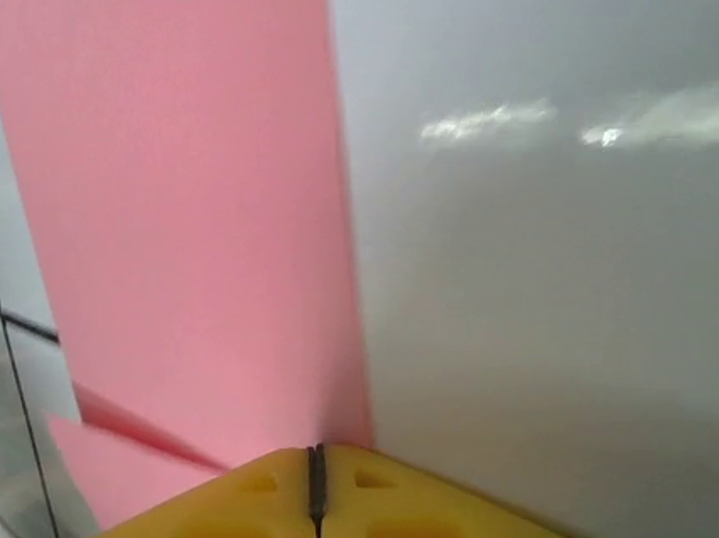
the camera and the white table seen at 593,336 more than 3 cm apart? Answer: yes
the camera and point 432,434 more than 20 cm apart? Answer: no
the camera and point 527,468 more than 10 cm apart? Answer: no
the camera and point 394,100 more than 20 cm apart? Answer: no
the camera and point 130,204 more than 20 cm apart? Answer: no
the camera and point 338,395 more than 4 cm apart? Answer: yes
